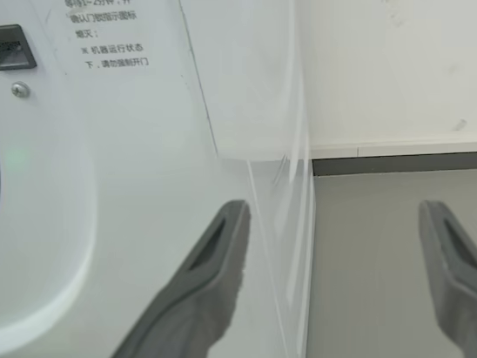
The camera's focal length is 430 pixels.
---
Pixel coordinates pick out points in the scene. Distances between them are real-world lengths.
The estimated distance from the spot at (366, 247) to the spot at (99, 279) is fifty-three centimetres.
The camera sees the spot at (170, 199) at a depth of twenty-six centimetres.
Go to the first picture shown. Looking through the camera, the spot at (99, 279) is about thirty-one centimetres away.
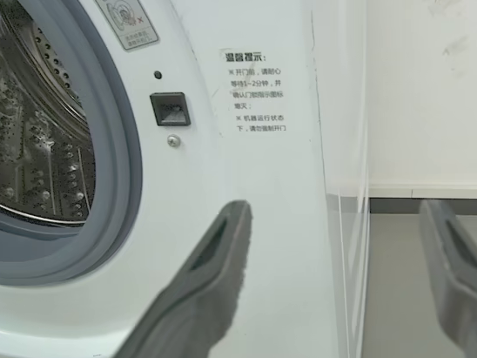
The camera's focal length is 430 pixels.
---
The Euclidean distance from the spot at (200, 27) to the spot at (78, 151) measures fifty-four centimetres.
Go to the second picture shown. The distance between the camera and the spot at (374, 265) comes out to eighty-one centimetres.
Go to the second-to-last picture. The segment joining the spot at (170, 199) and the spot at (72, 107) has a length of seven centimetres.
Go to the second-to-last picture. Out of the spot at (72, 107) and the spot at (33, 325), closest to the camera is the spot at (72, 107).
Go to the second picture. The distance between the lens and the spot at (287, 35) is twenty-three centimetres.
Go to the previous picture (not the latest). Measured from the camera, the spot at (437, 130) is eighty-one centimetres away.
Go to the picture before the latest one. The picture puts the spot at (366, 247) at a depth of seventy-three centimetres.
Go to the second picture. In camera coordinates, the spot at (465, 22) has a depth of seventy centimetres.
